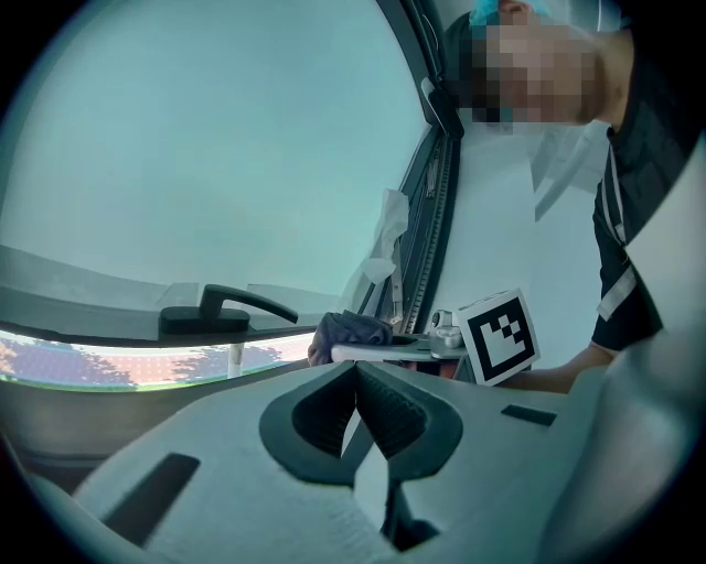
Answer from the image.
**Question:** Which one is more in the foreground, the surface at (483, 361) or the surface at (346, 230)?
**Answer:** The surface at (483, 361).

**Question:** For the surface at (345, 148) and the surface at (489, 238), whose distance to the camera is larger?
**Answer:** The surface at (489, 238).

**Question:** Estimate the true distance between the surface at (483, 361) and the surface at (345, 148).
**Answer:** 14.6 inches.

